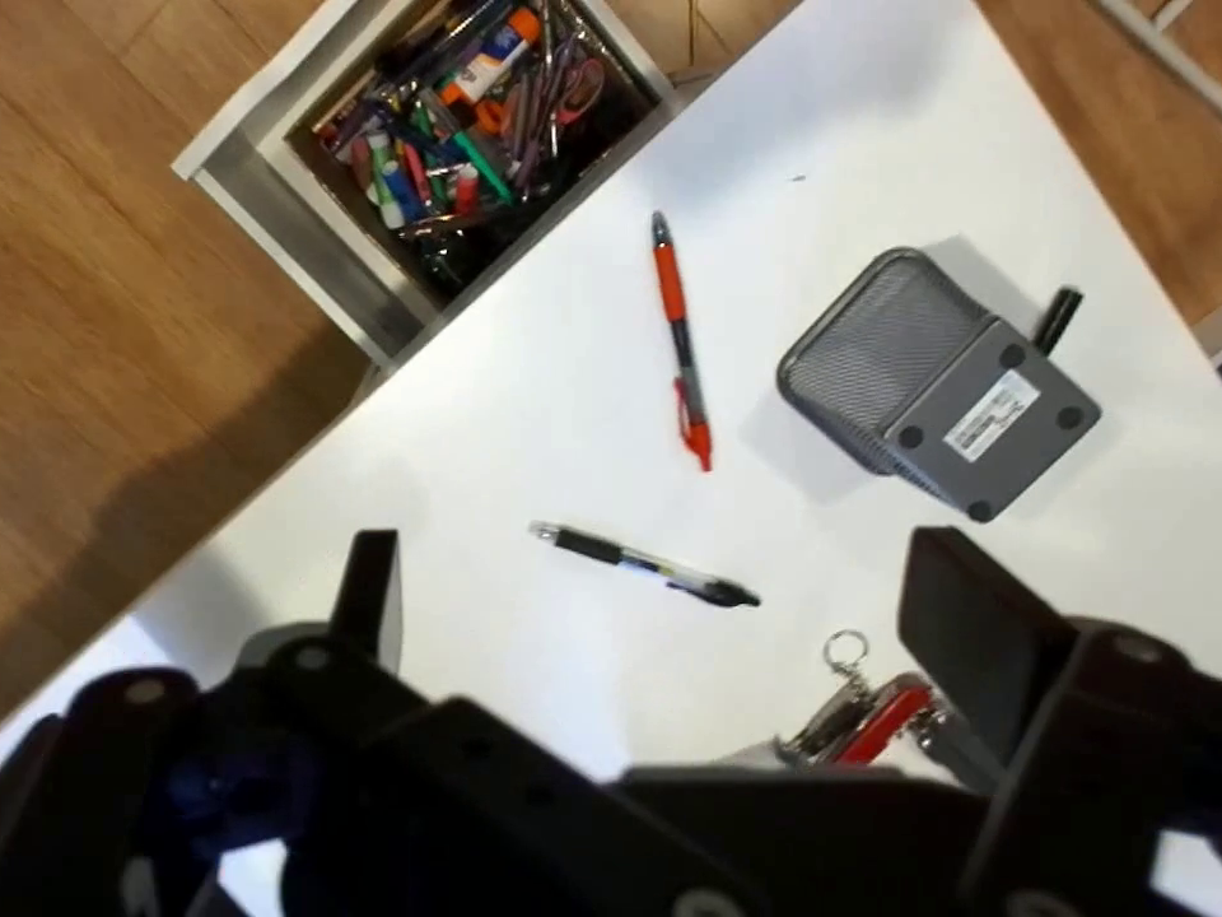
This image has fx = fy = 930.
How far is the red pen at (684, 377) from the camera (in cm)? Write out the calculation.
Real size: about 14.2 cm
Edge pixels: (653, 214), (703, 470)
Size in pixels = sqrt((703 - 653)^2 + (470 - 214)^2) = 261 px
Distance = focal length * real size / size in pixels = 930 * 14.2 / 261 = 50.6 cm
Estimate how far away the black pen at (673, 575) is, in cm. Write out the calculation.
Real size: about 14.1 cm
Edge pixels: (530, 528), (758, 604)
Size in pixels = sqrt((758 - 530)^2 + (604 - 528)^2) = 240 px
Distance = focal length * real size / size in pixels = 930 * 14.1 / 240 = 54.6 cm
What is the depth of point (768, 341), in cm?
49.7
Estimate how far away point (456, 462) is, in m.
0.525
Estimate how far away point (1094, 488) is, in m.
0.521
